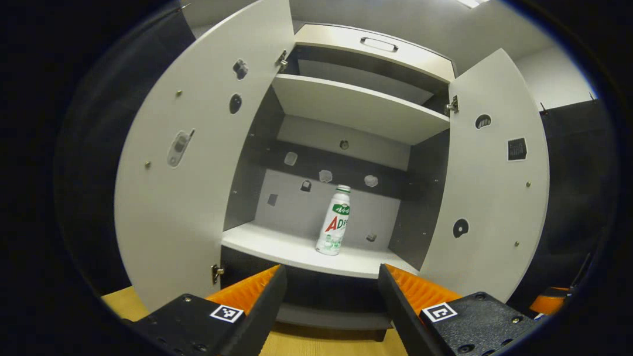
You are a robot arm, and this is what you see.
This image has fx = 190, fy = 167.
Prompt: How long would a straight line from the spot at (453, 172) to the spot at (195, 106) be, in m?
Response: From the spot at (453, 172) to the spot at (195, 106) it is 0.509 metres.

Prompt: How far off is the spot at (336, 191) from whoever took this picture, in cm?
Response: The distance between the lens and the spot at (336, 191) is 46.1 centimetres.

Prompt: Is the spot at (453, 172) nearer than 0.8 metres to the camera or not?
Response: yes

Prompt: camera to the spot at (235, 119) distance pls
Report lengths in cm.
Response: In camera coordinates, the spot at (235, 119) has a depth of 30.6 centimetres.

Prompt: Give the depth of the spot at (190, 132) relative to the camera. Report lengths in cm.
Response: Seen from the camera, the spot at (190, 132) lies at a depth of 20.0 centimetres.

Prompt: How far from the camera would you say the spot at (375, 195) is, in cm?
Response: In camera coordinates, the spot at (375, 195) has a depth of 63.5 centimetres.

